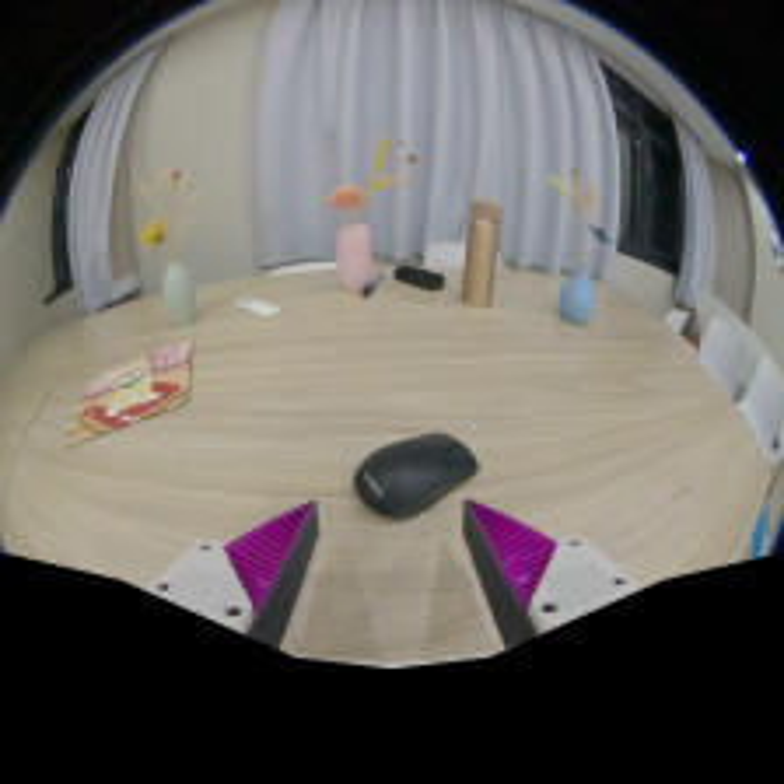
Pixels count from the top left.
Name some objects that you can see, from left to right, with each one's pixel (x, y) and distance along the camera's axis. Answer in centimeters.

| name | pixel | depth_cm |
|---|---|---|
| pale green vase | [180, 288] | 46.1 |
| white rectangular object | [204, 582] | 6.9 |
| white rectangular object | [257, 306] | 55.4 |
| pink vase | [355, 239] | 56.1 |
| black computer mouse | [407, 477] | 22.6 |
| black case | [411, 274] | 67.1 |
| gold bottle | [484, 225] | 48.9 |
| blue vase | [579, 292] | 51.2 |
| white rectangular object | [579, 579] | 7.0 |

